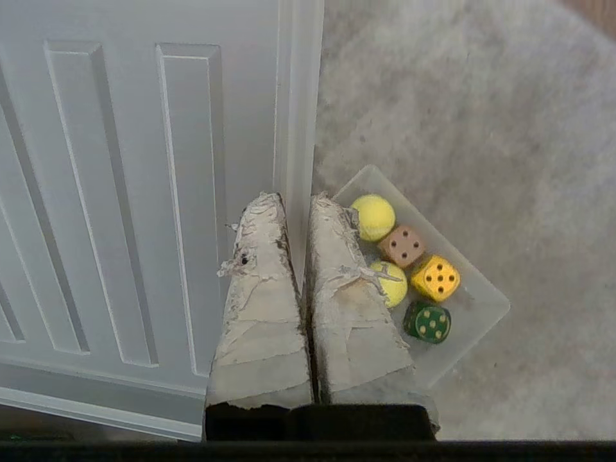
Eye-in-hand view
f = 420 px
Q1. Find the true width of the tan die at [401, 246]. Report lengths in centimetres. A rough figure will do. Tell me briefly.
A1. My estimate is 5 centimetres.

Q2. Please report the distance between the lens and the tan die at [401, 246]. Report lengths in centimetres. A rough figure will do. Tell me briefly.
A2. About 57 centimetres.

Q3. How far off is the dark green die at [427, 321] from whoever took this picture (centimetres)? A rough figure will do. Tell me briefly.
A3. 56 centimetres.

Q4. Estimate the distance between the camera and the yellow die at [436, 278]. Report lengths in centimetres. A rough figure will do. Tell me briefly.
A4. I'd estimate 57 centimetres.

